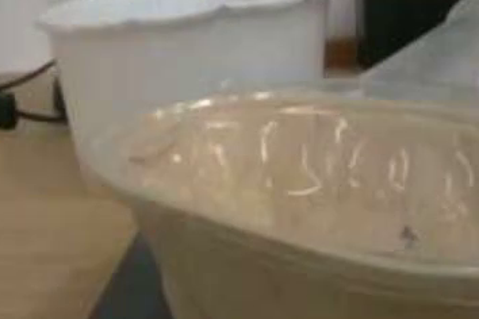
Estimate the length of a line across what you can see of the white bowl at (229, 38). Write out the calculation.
Physical size ≈ 18.2 cm
Opposite edges: (62, 87), (324, 11)
Size in pixels = √((324 − 62)² + (87 − 11)²) = 273 px
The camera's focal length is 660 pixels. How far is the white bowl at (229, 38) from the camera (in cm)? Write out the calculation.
Distance from the camera = focal length × physical size / size in pixels = 660 × 18.2 / 273 = 44.0 cm
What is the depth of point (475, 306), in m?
0.162
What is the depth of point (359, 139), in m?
0.295
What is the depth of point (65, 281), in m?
0.347
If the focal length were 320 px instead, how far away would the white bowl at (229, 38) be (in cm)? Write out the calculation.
Distance from the camera = focal length × physical size / size in pixels = 320 × 18.2 / 273 = 21.3 cm
